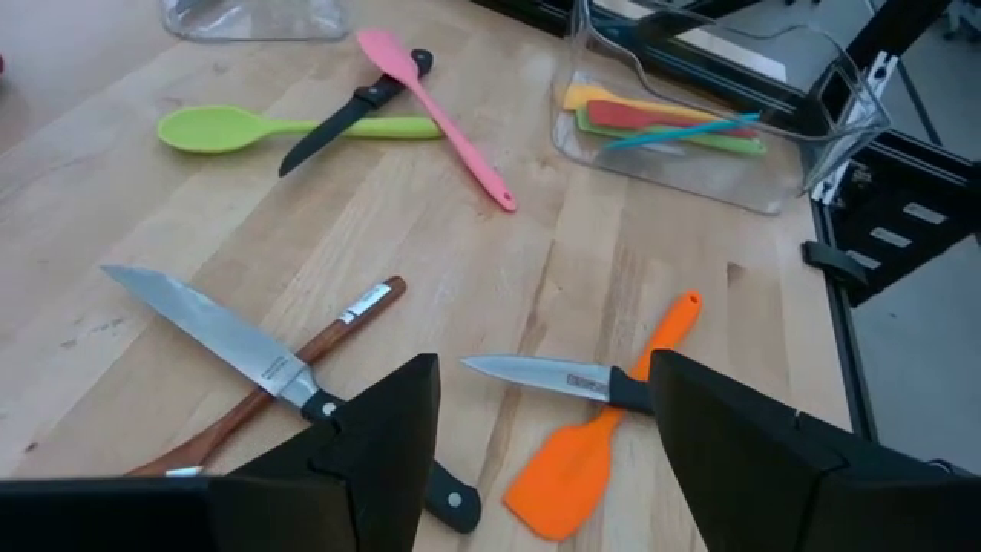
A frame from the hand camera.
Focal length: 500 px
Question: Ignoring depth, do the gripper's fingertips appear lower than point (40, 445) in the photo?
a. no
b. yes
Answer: a. no

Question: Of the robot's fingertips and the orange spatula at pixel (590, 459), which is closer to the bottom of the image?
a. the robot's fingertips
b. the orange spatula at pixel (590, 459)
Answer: b. the orange spatula at pixel (590, 459)

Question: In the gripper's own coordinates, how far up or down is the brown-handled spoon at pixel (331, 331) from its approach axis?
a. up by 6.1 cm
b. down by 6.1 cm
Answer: b. down by 6.1 cm

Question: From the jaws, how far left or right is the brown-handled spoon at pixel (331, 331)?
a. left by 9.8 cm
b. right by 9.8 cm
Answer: a. left by 9.8 cm

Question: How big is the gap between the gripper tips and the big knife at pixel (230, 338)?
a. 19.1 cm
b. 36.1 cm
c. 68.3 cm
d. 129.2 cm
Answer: a. 19.1 cm

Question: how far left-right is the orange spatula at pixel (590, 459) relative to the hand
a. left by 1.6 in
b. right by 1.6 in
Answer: b. right by 1.6 in

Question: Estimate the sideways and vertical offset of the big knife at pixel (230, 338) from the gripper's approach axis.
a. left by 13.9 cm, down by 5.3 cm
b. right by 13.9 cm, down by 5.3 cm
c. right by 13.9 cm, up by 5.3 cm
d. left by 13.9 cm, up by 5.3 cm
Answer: a. left by 13.9 cm, down by 5.3 cm

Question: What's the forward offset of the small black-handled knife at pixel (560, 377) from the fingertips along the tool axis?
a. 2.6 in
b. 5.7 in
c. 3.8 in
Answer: b. 5.7 in

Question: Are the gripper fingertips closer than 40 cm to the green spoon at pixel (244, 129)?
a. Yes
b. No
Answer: a. Yes

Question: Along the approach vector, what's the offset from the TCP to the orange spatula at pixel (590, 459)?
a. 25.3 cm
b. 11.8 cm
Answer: b. 11.8 cm

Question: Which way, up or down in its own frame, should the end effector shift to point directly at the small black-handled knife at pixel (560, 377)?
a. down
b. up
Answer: a. down

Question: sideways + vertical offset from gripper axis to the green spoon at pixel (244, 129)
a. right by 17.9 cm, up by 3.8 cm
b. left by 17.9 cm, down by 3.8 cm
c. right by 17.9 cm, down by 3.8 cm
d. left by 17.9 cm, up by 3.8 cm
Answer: d. left by 17.9 cm, up by 3.8 cm

